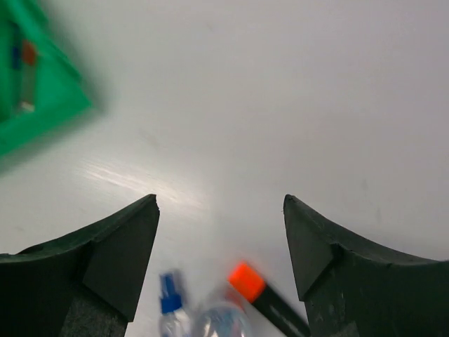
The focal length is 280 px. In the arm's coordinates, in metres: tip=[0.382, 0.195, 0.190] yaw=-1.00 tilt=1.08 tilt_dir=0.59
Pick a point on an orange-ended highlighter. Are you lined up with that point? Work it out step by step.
Orange-ended highlighter: at (251, 286)
Spot straight below the gripper: (233, 213)
Gap right in the image ≈ 0.019 m
Gap up in the image ≈ -0.075 m
Image right, in the arm's axes = (cos(yaw), sin(yaw)) = (cos(-1.00), sin(-1.00)) = (0.540, -0.841)
Image up, in the arm's axes = (-sin(yaw), cos(yaw)) = (0.841, 0.540)
Move = gap right × image right + gap up × image up = 0.019 × (0.540, -0.841) + (-0.075) × (0.841, 0.540) = (-0.053, -0.056) m
New position = tip + move = (0.382, 0.195) + (-0.053, -0.056) = (0.329, 0.139) m
Length of the move = √((-0.053)² + (-0.056)²) = 0.077 m
Lined up (within 0.02 m)? 0.077 ≥ 0.02, so no
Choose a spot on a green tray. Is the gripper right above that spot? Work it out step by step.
Green tray: at (59, 97)
Spot straight below the gripper: (233, 213)
Gap right in the image ≈ -0.190 m
Gap up in the image ≈ 0.123 m
Image right, in the arm's axes = (cos(yaw), sin(yaw)) = (cos(-1.00), sin(-1.00)) = (0.540, -0.841)
Image up, in the arm's axes = (-sin(yaw), cos(yaw)) = (0.841, 0.540)
Move = gap right × image right + gap up × image up = -0.190 × (0.540, -0.841) + 0.123 × (0.841, 0.540) = (0.001, 0.226) m
New position = tip + move = (0.382, 0.195) + (0.001, 0.226) = (0.383, 0.421) m
Length of the move = √(0.001² + 0.226²) = 0.226 m
Lined up (within 0.02 m)? 0.226 ≥ 0.02, so no
